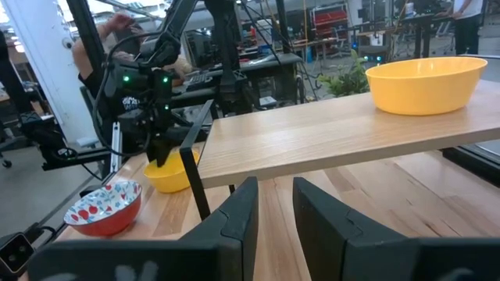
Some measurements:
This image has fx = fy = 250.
- lateral and vertical TCP move to the yellow bowl near <424, 86>: right 17.1 centimeters, up 1.8 centimeters
- approach-axis distance from the fingertips to the yellow bowl near <424, 86>: 17.2 centimeters
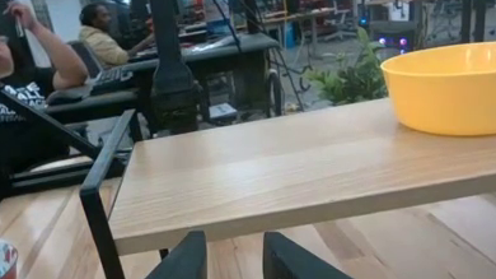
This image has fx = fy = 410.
- lateral and vertical TCP move to the yellow bowl near <477, 88>: right 17.1 centimeters, up 1.4 centimeters
- approach-axis distance from the fingertips to the yellow bowl near <477, 88>: 17.1 centimeters
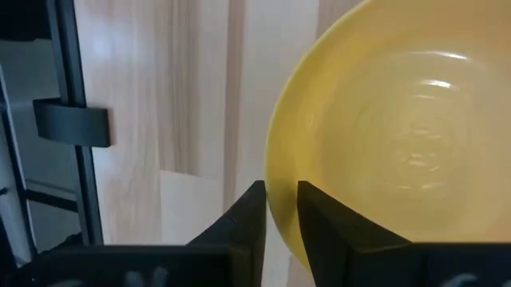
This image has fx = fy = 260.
- lateral and vertical TCP move to the yellow bowl near <391, 128>: right 4.7 centimeters, up 2.3 centimeters
- approach-axis distance from the fingertips to the yellow bowl near <391, 128>: 1.0 centimeters
